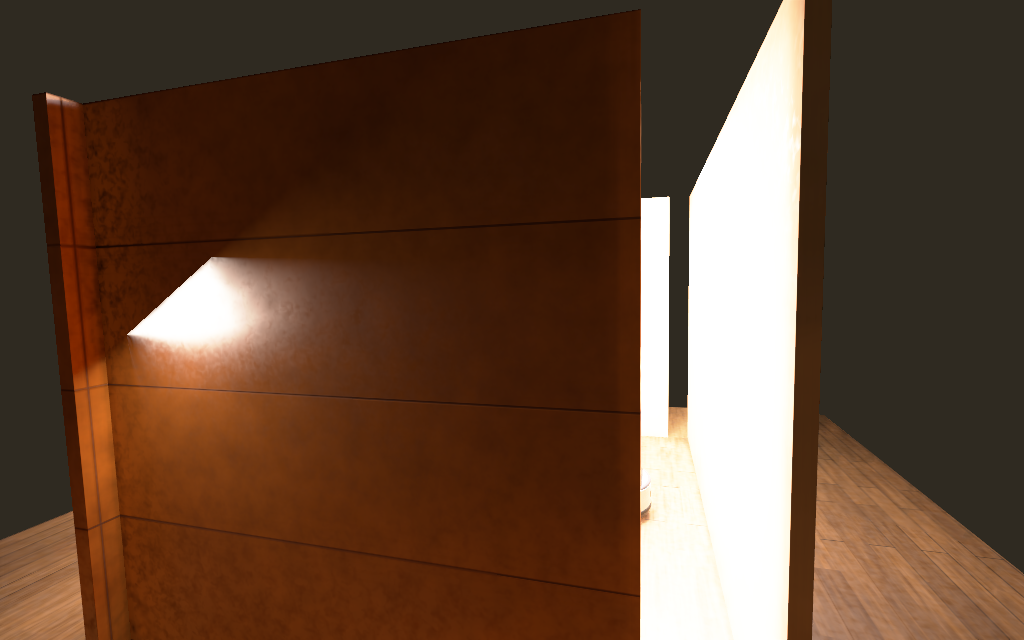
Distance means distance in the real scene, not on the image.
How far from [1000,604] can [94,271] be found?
447.4 centimetres

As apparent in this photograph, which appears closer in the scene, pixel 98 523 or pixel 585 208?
pixel 585 208

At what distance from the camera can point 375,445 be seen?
5.832 ft

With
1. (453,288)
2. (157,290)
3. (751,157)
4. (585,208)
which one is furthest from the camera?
(157,290)

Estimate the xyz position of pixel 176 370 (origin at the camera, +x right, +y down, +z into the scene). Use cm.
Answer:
(-139.9, 21.1, 201.4)

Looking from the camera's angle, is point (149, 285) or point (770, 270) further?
point (149, 285)

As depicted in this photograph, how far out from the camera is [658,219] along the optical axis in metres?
4.75

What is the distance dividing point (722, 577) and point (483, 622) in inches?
57.05

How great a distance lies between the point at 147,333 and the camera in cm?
204.1

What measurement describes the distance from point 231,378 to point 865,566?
3367mm

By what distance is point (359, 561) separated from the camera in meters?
1.84

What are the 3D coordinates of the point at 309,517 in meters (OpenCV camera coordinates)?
(-0.792, 0.772, 1.888)

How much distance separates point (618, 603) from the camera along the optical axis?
157.4 cm

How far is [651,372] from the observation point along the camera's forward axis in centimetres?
488.8

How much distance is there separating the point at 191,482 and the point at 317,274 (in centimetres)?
109.8

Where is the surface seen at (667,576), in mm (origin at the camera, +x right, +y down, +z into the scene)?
(845, 1393, 2624)

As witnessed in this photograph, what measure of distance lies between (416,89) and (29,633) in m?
3.07

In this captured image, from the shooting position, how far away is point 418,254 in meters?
1.67

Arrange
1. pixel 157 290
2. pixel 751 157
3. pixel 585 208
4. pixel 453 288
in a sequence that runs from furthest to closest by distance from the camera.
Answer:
1. pixel 157 290
2. pixel 751 157
3. pixel 453 288
4. pixel 585 208

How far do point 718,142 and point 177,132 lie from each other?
2.61m

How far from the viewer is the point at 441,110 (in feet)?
5.24

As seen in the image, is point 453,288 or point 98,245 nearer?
point 453,288

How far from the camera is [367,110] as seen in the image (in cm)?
167.2
